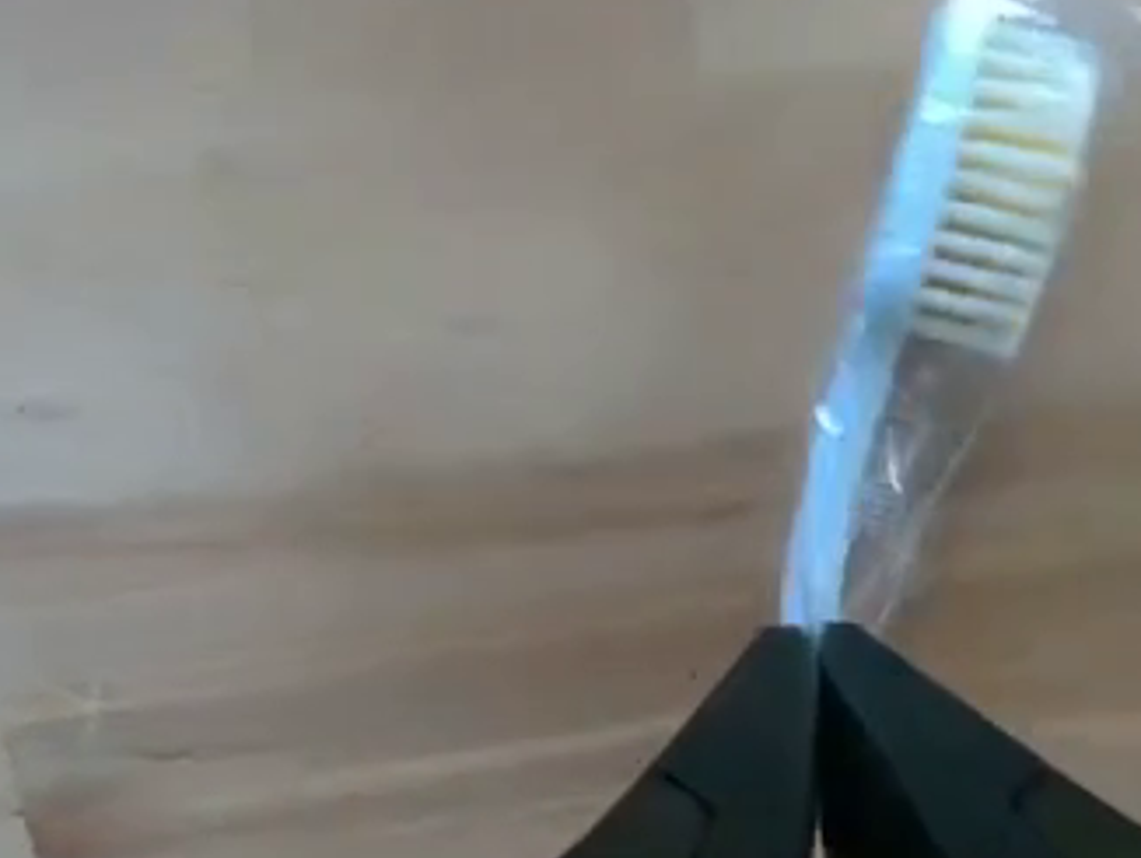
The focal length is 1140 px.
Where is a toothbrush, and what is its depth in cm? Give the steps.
Location: (988, 169)
Opposite edges: (858, 292), (1019, 340)
Size in the image = sqrt((1019 - 858)^2 + (340 - 292)^2) = 168 px
True size: about 1.7 cm
Depth = focal length * true size / size in the image = 1140 * 1.7 / 168 = 11.5 cm
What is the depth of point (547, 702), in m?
0.126
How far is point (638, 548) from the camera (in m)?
0.122
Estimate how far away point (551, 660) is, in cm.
12.5
